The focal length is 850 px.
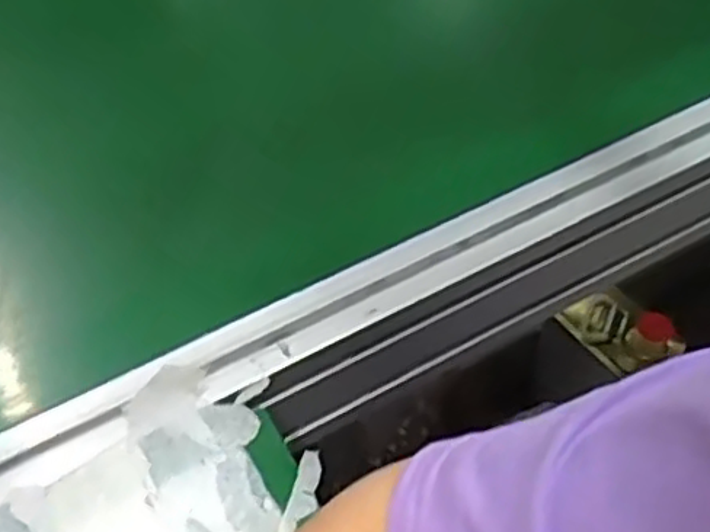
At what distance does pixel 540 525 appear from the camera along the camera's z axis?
0.228m

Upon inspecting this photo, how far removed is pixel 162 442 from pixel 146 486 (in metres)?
0.024

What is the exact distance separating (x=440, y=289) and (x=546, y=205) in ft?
0.288

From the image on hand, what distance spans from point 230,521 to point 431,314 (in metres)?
0.158

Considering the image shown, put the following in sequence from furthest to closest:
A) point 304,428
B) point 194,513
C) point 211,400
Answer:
point 304,428
point 211,400
point 194,513

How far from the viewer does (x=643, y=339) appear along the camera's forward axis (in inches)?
41.14

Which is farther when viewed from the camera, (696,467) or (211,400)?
(211,400)

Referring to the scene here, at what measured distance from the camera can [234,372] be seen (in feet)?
1.400

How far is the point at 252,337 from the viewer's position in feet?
1.475

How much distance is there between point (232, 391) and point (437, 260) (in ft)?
0.439

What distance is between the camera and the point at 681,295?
3.457ft

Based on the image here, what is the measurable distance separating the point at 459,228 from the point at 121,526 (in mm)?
236

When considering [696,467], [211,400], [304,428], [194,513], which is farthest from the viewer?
[304,428]

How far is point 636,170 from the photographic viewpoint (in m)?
0.505

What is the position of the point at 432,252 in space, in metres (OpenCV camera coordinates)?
(0.044, -0.008, 0.473)

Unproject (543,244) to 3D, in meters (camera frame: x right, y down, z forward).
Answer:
(0.106, -0.012, 0.472)

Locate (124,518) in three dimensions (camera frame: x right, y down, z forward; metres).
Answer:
(-0.101, 0.111, 0.374)

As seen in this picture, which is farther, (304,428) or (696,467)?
(304,428)

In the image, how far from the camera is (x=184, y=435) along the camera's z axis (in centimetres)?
40.3

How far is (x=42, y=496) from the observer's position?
38.3 centimetres

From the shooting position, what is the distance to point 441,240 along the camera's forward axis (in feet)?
1.571

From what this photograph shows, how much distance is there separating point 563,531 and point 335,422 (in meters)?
0.267
